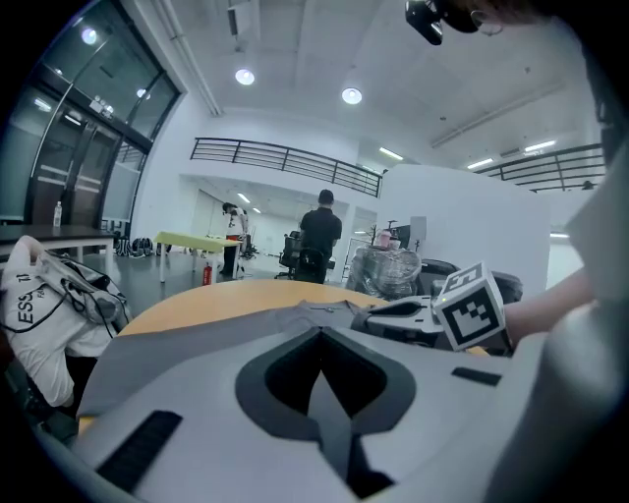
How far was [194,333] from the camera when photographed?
0.219m

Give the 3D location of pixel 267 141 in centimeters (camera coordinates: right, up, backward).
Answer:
(-149.8, 336.9, -377.0)

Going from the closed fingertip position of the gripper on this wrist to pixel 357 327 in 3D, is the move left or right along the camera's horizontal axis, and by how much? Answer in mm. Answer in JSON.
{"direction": "right", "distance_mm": 63}

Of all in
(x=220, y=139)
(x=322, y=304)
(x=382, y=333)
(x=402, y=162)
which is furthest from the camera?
(x=402, y=162)

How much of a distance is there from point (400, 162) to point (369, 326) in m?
7.257

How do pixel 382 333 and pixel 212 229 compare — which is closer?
pixel 382 333

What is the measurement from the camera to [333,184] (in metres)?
4.040

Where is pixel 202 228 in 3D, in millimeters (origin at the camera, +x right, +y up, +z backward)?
(-4791, 1027, -5299)

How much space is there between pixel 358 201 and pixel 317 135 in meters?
2.567

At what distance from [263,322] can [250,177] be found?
4391 mm

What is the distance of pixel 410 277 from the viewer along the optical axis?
1199 millimetres

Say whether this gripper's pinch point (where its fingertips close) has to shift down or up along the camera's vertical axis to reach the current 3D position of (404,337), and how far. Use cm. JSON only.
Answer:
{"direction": "down", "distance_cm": 6.6}

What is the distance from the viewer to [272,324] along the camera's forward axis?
333 mm

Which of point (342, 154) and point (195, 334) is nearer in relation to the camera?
point (195, 334)

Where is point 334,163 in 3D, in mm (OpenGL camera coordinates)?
(534, 2754, -4158)

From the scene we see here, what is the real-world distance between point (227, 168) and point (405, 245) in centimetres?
486.8

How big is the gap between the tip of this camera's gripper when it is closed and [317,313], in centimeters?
37.3

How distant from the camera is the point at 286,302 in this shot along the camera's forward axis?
0.511m

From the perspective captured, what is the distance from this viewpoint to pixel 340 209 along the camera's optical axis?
188.71 inches

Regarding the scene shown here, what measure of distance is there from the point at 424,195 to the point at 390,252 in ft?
7.732

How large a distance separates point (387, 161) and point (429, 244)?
5.043 meters

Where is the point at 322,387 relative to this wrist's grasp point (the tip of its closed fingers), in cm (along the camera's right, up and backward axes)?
(0.1, -15.3, -7.1)

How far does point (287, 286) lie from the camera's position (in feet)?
2.264

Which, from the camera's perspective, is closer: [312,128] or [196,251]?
[196,251]

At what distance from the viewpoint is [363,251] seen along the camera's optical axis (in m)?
1.512

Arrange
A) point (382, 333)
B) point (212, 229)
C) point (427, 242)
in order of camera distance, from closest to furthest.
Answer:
point (382, 333) < point (427, 242) < point (212, 229)

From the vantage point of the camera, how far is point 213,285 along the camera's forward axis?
48.1 centimetres
